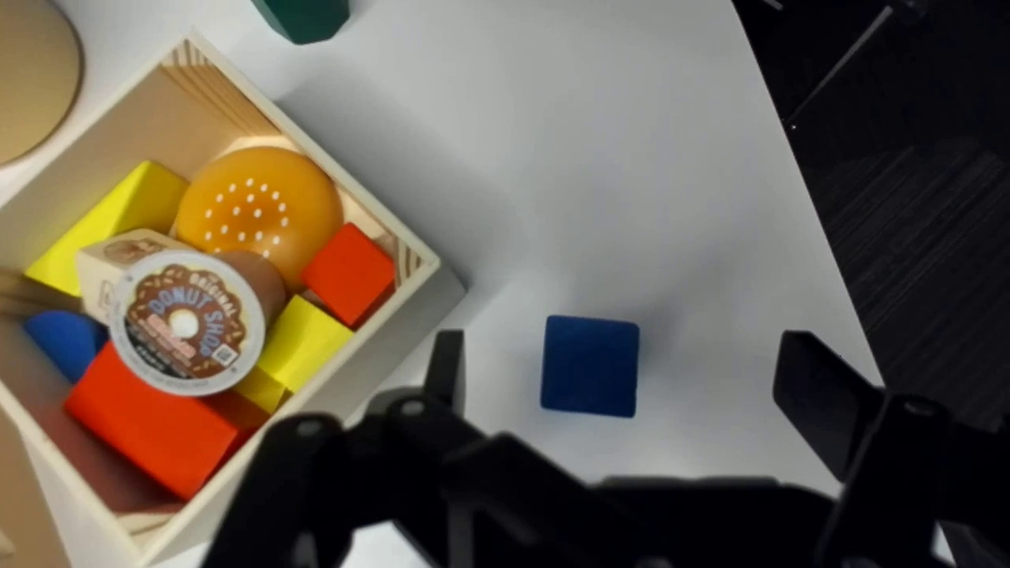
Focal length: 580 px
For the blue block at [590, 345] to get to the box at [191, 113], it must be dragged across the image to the left.
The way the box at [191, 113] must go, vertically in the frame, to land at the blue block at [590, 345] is down.
